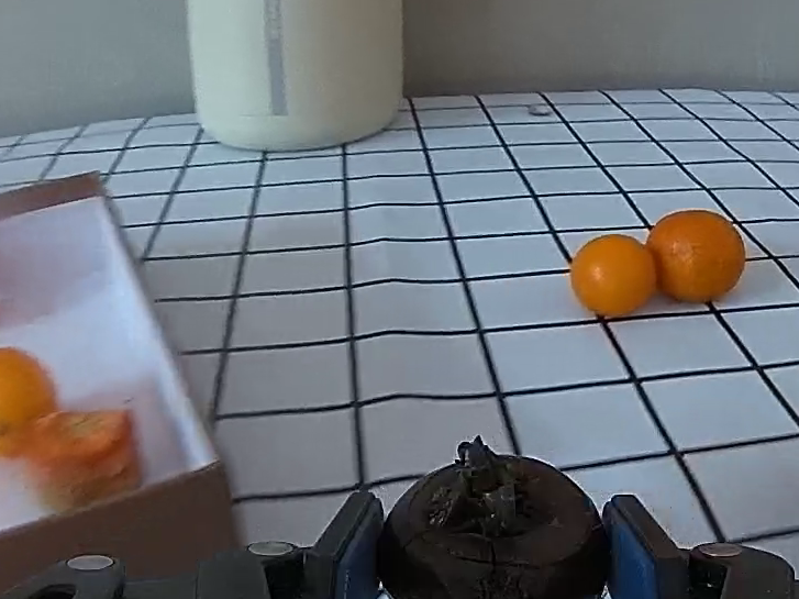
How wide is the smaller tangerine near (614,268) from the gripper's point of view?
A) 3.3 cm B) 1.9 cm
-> A) 3.3 cm
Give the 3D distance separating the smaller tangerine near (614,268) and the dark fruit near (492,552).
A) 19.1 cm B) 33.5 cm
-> A) 19.1 cm
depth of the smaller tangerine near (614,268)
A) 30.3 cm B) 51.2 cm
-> A) 30.3 cm
